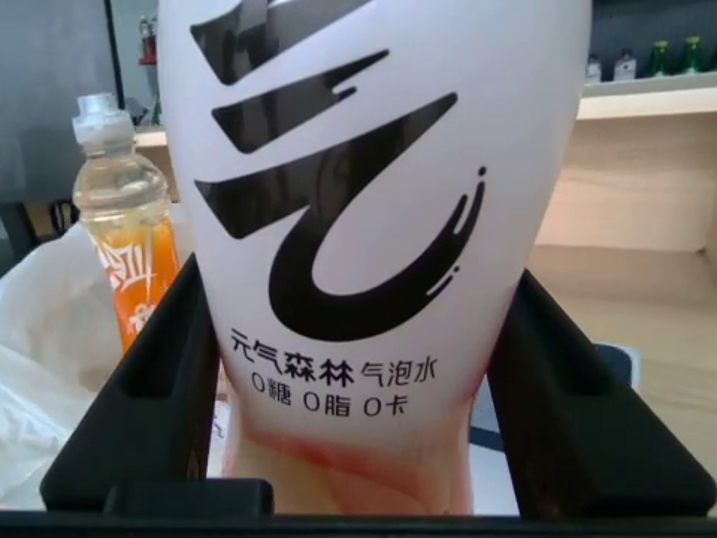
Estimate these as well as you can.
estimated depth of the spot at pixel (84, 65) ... 0.638m.
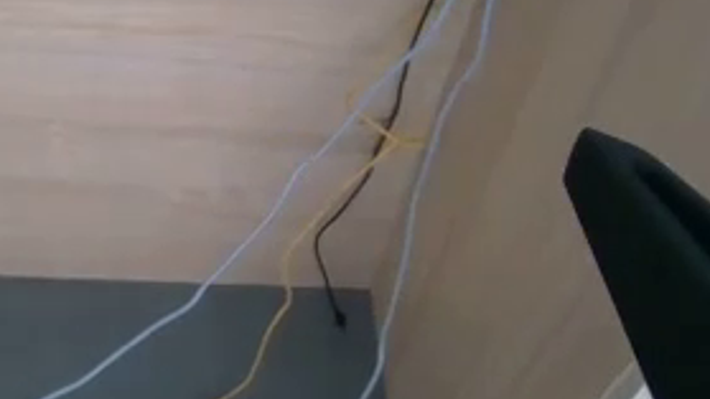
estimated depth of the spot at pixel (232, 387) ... 1.186m.
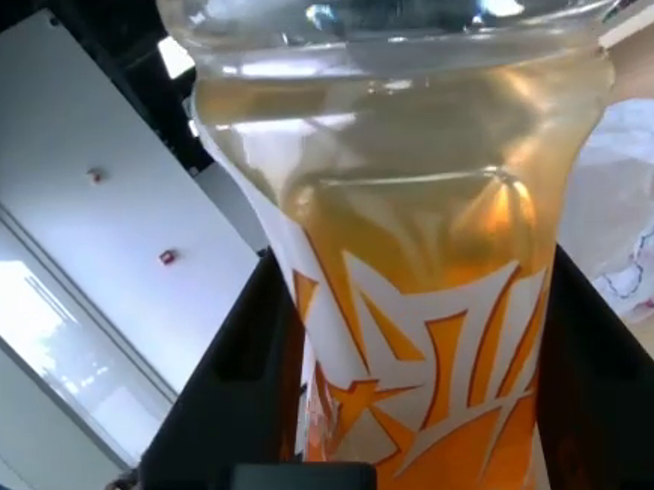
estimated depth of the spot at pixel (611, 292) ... 0.402m.
